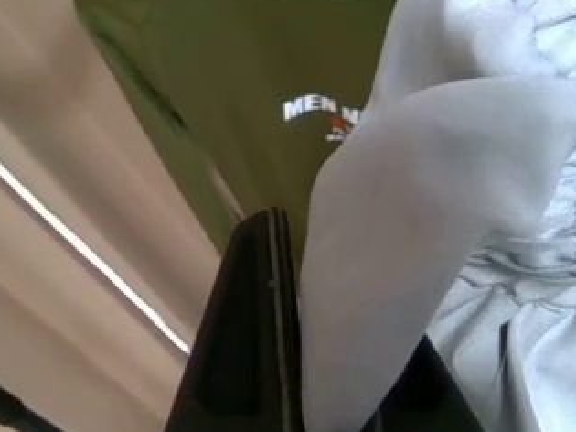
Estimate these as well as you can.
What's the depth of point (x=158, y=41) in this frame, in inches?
20.9 in
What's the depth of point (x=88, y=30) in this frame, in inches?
21.3 in
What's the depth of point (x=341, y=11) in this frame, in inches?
18.6 in
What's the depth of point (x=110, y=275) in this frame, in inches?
30.6 in
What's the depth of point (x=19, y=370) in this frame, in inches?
30.0 in
